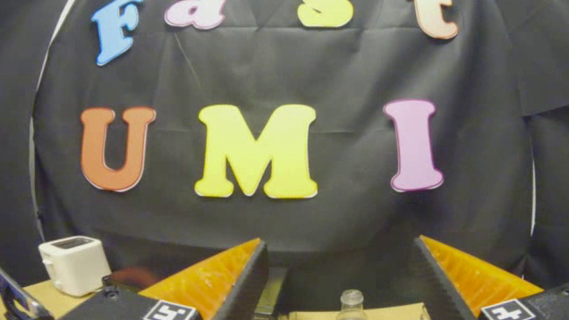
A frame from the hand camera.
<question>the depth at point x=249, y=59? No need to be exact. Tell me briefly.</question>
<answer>The camera is separated from point x=249, y=59 by 85 cm.</answer>
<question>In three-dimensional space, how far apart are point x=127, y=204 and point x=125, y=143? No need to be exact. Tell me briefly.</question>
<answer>The distance of point x=127, y=204 from point x=125, y=143 is about 22 cm.</answer>
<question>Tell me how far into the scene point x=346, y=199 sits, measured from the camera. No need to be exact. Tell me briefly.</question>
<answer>The range from the camera to point x=346, y=199 is 78 cm.</answer>
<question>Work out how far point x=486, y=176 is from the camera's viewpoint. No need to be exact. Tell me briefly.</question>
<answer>Point x=486, y=176 lies at roughly 75 cm from the camera.</answer>
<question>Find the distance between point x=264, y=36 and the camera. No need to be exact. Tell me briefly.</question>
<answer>Measured from the camera, point x=264, y=36 is 85 cm away.</answer>
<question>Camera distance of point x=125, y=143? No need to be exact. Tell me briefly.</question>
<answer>The picture puts point x=125, y=143 at a depth of 83 cm.</answer>
